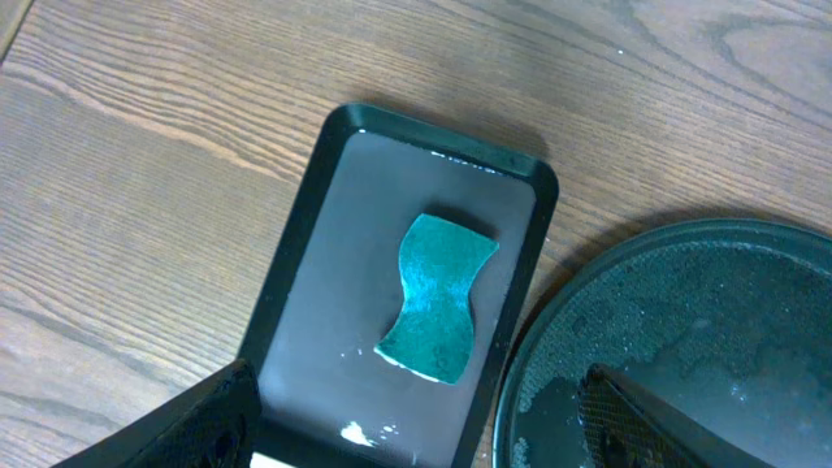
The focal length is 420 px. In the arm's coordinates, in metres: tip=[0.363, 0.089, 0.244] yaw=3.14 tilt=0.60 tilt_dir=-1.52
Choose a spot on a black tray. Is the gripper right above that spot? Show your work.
Black tray: at (397, 169)
Going straight down, the gripper lands at: (427, 322)
Error right in the picture ≈ -0.027 m
Error up in the picture ≈ 0.126 m
Picture right, in the arm's axes = (cos(yaw), sin(yaw)) = (cos(3.14), sin(3.14)) = (-1.000, 0.002)
Picture up, in the arm's axes = (-sin(yaw), cos(yaw)) = (-0.002, -1.000)
Move = error right * picture right + error up * picture up = -0.027 * (-1.000, 0.002) + 0.126 * (-0.002, -1.000) = (0.027, -0.126) m
New position = tip + move = (0.363, 0.089) + (0.027, -0.126) = (0.390, -0.037) m
Length of the move = sqrt(0.027^2 + (-0.126)^2) = 0.129 m
Lined up (within 0.02 m)? 0.129 >= 0.02, so no
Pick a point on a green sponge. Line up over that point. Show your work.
Green sponge: at (446, 252)
Going straight down, the gripper lands at: (427, 322)
Error right in the picture ≈ 0.015 m
Error up in the picture ≈ 0.052 m
Picture right, in the arm's axes = (cos(yaw), sin(yaw)) = (cos(3.14), sin(3.14)) = (-1.000, 0.002)
Picture up, in the arm's axes = (-sin(yaw), cos(yaw)) = (-0.002, -1.000)
Move = error right * picture right + error up * picture up = 0.015 * (-1.000, 0.002) + 0.052 * (-0.002, -1.000) = (-0.015, -0.052) m
New position = tip + move = (0.363, 0.089) + (-0.015, -0.052) = (0.348, 0.037) m
Length of the move = sqrt((-0.015)^2 + (-0.052)^2) = 0.054 m
Already lined up (within 0.02 m)? 0.054 >= 0.02, so no
